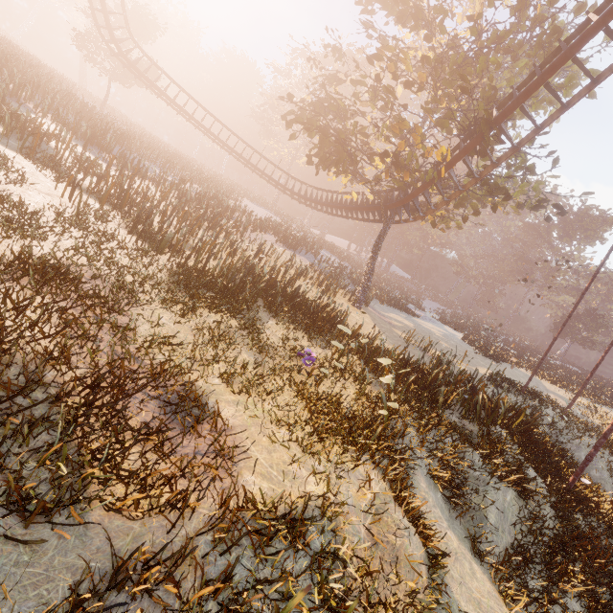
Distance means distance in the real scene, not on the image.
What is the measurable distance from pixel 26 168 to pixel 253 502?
12.7 metres

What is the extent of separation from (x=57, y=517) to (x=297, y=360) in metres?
6.88

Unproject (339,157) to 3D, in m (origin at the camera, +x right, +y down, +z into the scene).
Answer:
(1.88, -8.46, 17.41)

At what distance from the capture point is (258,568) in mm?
3469

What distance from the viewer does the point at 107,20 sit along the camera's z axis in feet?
70.3

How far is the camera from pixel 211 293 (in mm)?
10039

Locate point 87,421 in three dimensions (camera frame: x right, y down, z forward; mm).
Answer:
(-2851, 1503, 3992)

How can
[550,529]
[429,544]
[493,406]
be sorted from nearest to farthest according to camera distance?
[429,544] → [550,529] → [493,406]

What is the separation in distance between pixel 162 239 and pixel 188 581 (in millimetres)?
9423

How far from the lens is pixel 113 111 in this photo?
41.8 m

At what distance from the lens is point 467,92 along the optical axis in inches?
460

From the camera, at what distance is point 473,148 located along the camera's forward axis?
556 inches

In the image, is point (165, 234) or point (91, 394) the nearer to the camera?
point (91, 394)

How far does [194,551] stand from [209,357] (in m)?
4.28

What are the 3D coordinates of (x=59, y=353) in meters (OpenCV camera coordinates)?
(-3.39, 0.65, 4.22)

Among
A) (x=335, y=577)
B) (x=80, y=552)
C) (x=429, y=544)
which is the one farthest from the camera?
(x=429, y=544)

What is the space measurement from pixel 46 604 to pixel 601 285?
8194 centimetres

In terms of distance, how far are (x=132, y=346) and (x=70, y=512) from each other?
3218 millimetres

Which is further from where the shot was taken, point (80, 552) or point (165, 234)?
point (165, 234)

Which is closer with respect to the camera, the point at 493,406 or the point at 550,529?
the point at 550,529

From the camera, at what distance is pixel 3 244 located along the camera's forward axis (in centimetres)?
564

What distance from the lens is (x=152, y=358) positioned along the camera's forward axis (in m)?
5.36

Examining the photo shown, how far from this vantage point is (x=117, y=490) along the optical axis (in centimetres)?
361
